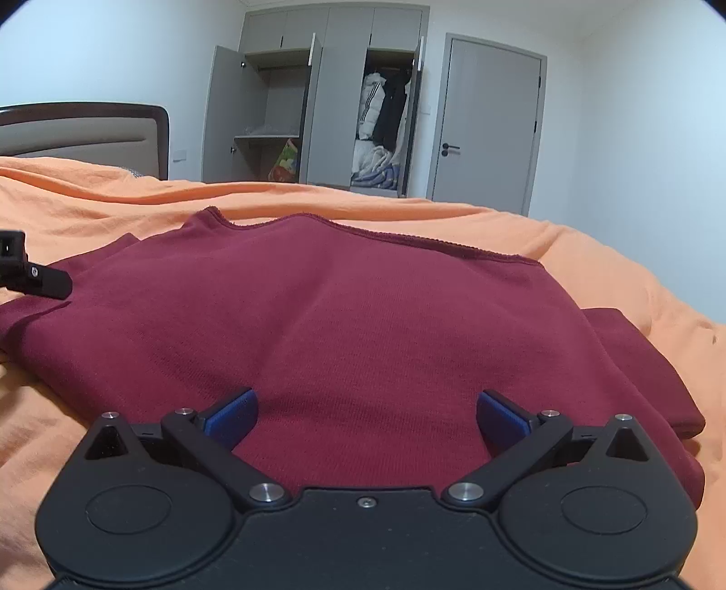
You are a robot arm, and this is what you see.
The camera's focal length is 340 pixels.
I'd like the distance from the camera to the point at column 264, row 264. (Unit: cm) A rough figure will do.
23
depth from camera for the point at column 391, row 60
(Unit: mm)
2441
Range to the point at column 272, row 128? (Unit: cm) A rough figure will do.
322
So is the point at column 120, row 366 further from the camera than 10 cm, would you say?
Yep.
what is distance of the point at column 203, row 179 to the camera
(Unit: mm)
2622
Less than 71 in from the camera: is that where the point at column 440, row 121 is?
Nope.
